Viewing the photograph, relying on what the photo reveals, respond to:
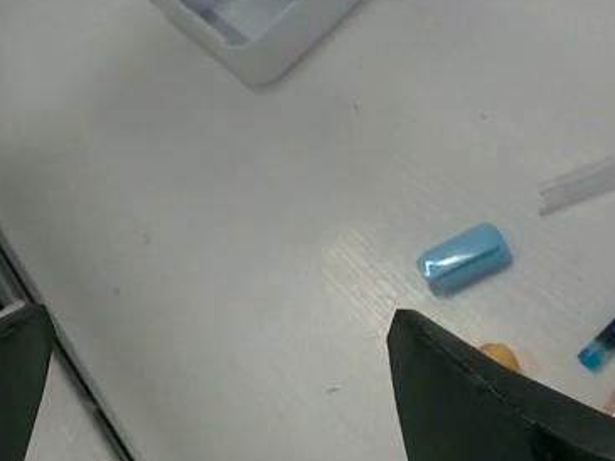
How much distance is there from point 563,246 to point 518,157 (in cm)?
5.7

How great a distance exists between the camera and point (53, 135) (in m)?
0.503

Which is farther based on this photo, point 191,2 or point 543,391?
point 191,2

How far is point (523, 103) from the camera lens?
1.270 feet

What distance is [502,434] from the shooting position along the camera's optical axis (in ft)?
0.283

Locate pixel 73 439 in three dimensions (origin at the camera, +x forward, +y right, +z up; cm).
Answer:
(38.1, -14.0, -12.5)

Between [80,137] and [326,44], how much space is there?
198 millimetres

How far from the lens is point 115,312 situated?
16.43 inches

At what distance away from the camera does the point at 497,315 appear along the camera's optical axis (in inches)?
13.50

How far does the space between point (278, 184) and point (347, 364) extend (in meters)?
0.124

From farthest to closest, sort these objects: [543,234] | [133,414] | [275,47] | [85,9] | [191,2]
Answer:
[85,9] > [191,2] > [275,47] > [133,414] > [543,234]

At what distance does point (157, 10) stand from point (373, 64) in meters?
0.198

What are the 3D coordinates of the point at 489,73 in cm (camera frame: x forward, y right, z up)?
(40.2, 10.6, 9.3)

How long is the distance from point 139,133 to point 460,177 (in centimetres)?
23.2

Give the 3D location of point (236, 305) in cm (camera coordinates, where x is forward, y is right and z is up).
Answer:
(39.1, -4.3, -4.5)

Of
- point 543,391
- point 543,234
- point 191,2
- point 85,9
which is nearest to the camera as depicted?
point 543,391

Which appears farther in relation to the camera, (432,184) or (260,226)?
(260,226)

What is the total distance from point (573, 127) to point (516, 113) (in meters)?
0.031

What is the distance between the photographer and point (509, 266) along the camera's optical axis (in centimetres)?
35.1

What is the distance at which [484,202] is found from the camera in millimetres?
370

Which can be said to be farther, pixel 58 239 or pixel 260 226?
pixel 58 239

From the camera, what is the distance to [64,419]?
1.272 ft

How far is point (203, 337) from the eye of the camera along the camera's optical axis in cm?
39.0
